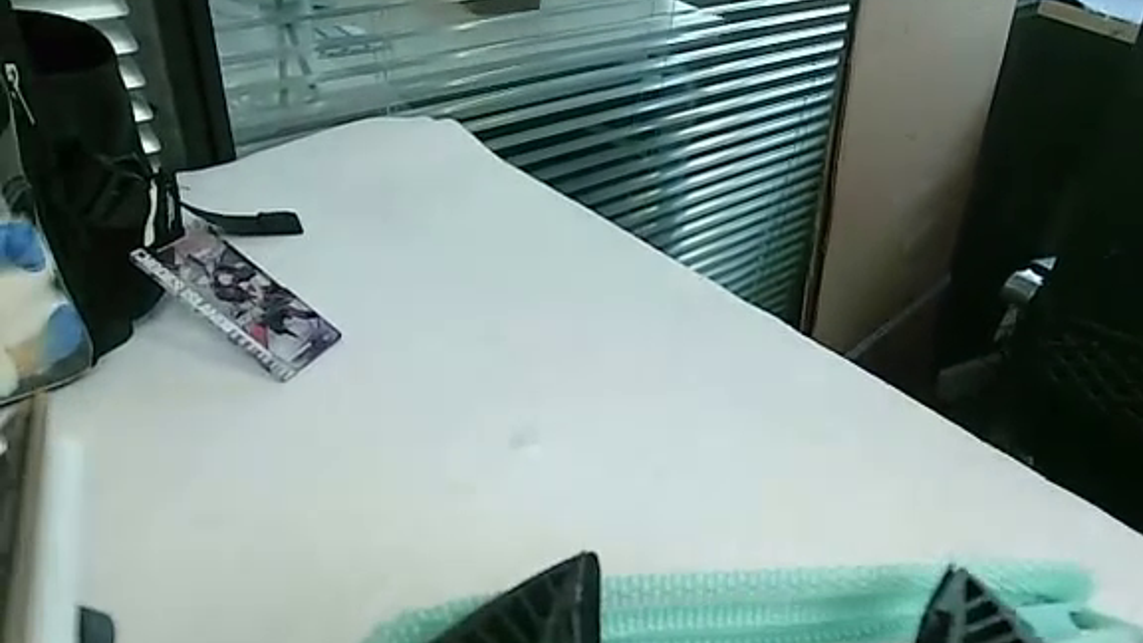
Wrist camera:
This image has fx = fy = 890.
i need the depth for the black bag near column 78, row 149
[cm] 42.6
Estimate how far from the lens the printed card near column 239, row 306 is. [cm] 46.8
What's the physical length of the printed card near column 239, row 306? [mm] 95
